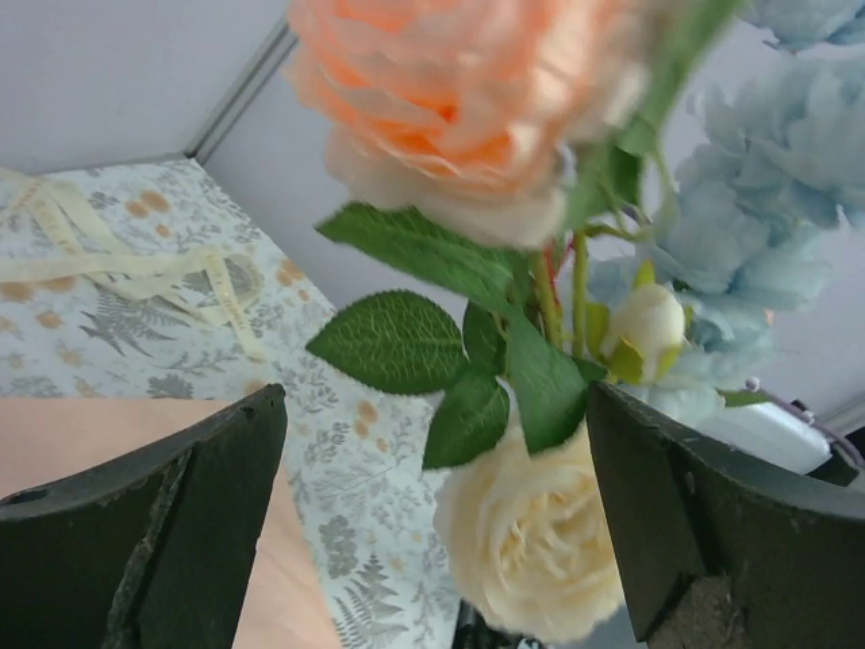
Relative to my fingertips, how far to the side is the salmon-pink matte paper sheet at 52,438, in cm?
My estimate is 31 centimeters left.
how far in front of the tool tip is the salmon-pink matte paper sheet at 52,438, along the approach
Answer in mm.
Around 127 millimeters to go.
